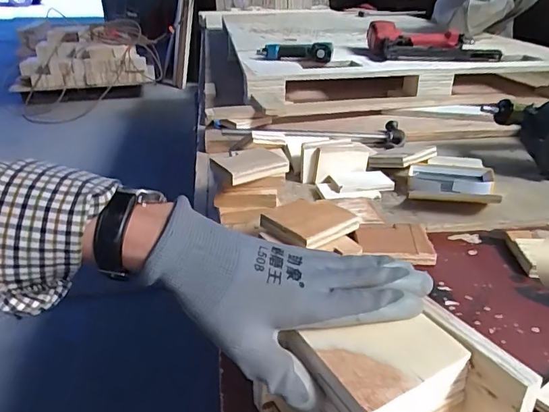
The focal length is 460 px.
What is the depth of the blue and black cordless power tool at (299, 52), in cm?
118.6
